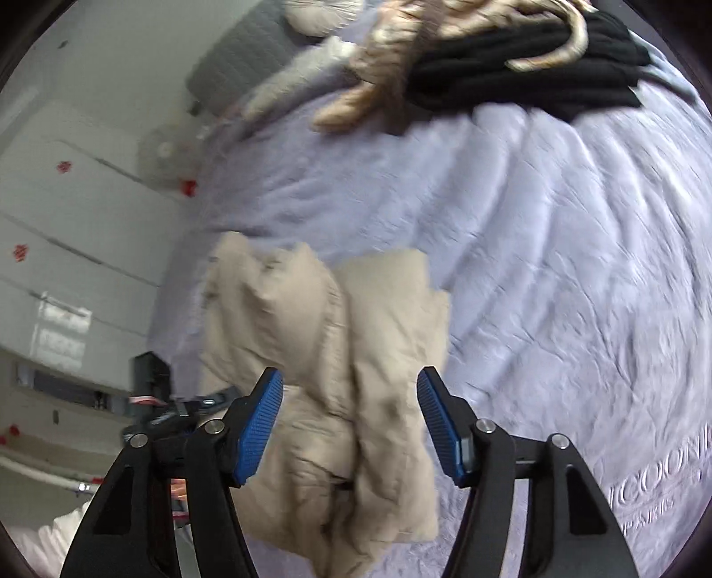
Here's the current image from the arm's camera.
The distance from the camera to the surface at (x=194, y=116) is 1.528 m.
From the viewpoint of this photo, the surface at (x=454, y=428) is 0.069 m away.
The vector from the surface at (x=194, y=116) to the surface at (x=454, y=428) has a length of 2.436 m.
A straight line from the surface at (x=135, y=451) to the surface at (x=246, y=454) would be 0.035 m long.
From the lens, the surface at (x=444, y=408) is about 0.078 m away.
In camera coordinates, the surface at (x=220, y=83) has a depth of 1.126 m.
